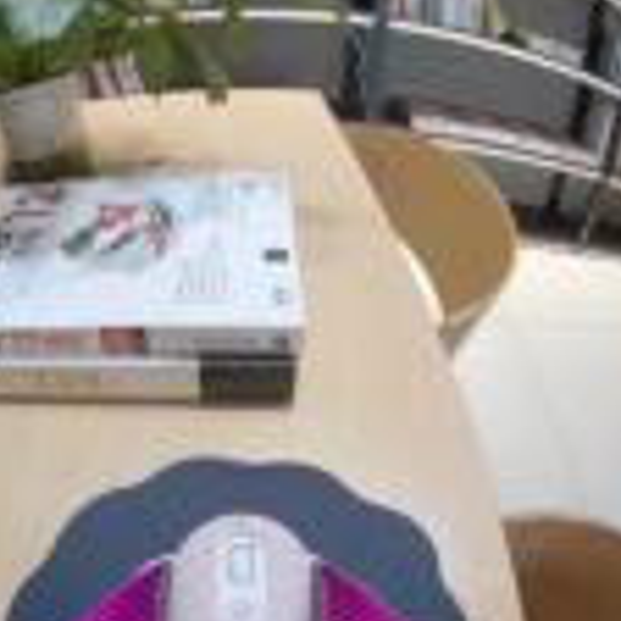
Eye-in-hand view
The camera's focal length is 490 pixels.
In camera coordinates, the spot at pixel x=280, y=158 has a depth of 55.7 cm.
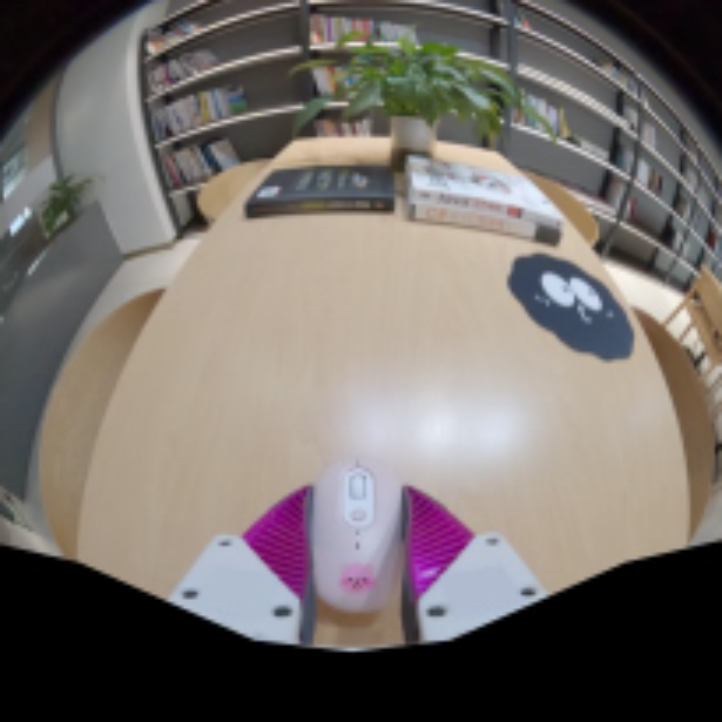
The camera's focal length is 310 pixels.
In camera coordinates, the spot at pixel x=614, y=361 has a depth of 28.1 cm.
